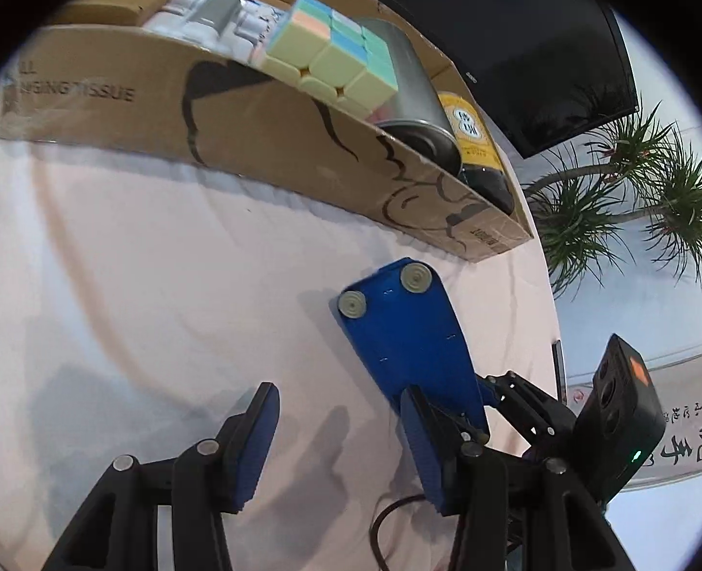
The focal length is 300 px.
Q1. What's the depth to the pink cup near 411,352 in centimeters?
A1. not in frame

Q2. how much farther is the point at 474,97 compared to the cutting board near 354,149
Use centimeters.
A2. cutting board not found

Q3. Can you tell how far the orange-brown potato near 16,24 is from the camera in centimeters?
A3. no orange-brown potato in view

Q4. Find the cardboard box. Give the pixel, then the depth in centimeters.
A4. 260,121, 11.3 centimetres

